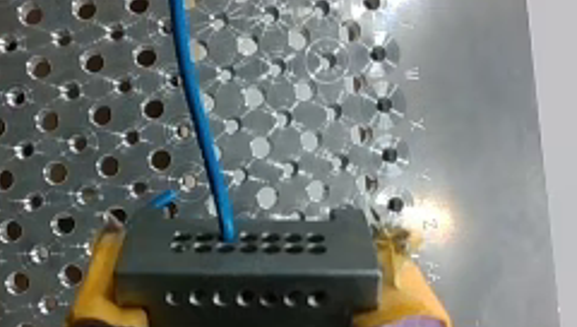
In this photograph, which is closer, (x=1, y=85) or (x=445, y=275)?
(x=1, y=85)

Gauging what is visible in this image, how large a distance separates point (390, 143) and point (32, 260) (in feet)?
0.489

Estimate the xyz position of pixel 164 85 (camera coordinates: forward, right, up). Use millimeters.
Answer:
(282, -48, 30)

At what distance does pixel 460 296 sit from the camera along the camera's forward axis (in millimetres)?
298

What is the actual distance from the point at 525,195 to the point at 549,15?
0.076 m

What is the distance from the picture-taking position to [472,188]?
11.80 inches

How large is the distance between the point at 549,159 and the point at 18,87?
0.218 metres

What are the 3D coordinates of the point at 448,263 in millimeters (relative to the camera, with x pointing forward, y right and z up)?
(298, 65, -41)

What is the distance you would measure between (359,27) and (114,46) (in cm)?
9.6

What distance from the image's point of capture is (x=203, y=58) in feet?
0.931

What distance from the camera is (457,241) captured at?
29.9cm

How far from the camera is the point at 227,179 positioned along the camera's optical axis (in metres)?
0.284

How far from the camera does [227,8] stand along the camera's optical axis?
0.934ft

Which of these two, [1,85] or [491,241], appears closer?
[1,85]

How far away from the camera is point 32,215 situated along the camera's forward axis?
27.5cm

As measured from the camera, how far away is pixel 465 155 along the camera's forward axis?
0.982 feet
